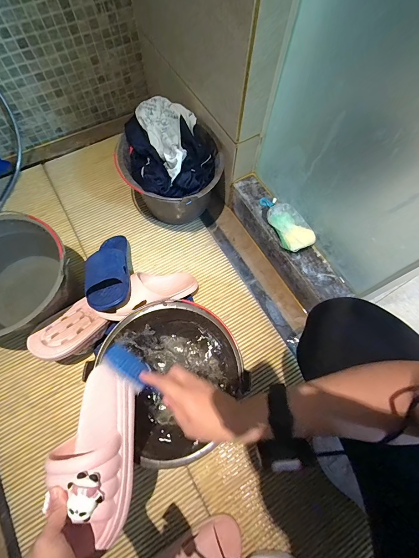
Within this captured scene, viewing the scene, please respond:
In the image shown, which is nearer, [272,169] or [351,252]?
[351,252]

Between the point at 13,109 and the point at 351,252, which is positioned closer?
the point at 351,252

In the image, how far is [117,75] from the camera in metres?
0.889

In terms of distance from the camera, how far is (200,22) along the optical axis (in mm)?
551

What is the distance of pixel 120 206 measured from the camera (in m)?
0.844

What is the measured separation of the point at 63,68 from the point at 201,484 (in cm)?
116.0

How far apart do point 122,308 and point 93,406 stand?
0.227 meters

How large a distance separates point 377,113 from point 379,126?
20 mm

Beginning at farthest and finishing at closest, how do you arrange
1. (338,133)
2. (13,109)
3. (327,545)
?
(13,109)
(327,545)
(338,133)

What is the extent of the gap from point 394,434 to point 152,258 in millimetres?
652

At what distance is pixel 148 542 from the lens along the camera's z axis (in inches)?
21.56

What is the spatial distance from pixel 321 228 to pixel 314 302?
0.183 metres

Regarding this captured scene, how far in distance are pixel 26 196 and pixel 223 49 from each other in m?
0.699

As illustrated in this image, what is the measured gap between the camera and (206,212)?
2.836 feet

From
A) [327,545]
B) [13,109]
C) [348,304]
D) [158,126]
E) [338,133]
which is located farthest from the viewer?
[13,109]

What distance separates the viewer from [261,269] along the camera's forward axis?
0.796 m

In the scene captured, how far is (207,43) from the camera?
55.9 centimetres

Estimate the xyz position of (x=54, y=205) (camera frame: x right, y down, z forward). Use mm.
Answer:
(-477, -226, 839)

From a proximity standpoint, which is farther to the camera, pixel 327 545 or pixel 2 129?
pixel 2 129

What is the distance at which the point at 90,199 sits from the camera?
0.854 metres

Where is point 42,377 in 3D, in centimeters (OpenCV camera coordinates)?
(-40.4, 23.9, 66.0)

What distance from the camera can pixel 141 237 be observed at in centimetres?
81.0

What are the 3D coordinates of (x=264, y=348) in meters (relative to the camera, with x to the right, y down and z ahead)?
(0.143, 0.180, 0.706)
